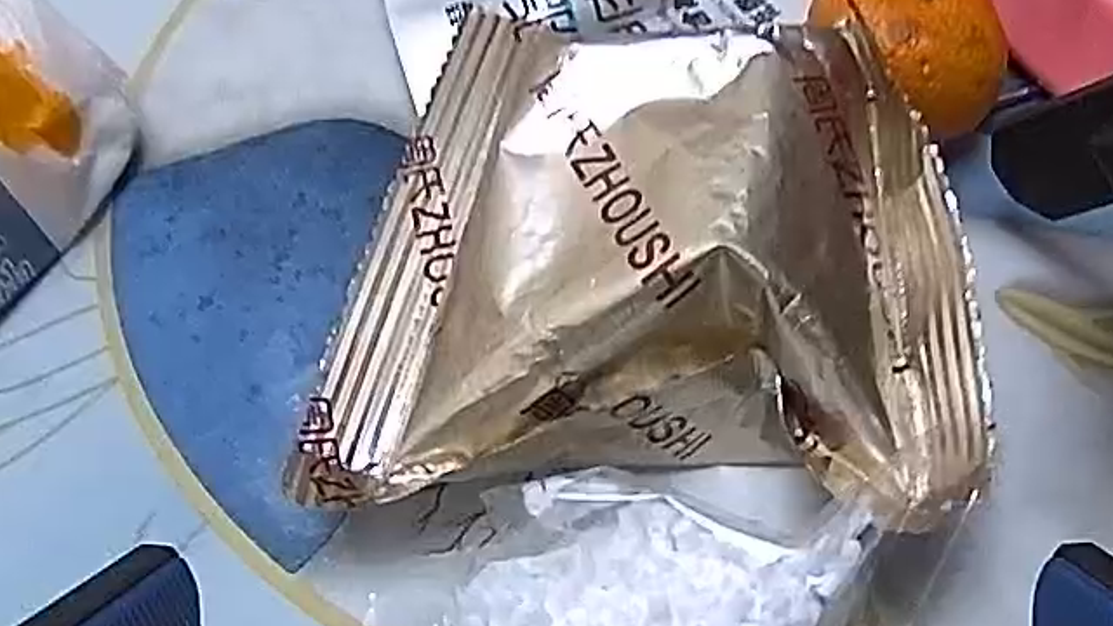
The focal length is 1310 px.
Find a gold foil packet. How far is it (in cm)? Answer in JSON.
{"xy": [656, 253], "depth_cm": 17.4}
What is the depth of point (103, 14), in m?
0.271
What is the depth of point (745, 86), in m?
0.189
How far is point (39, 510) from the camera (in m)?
0.193
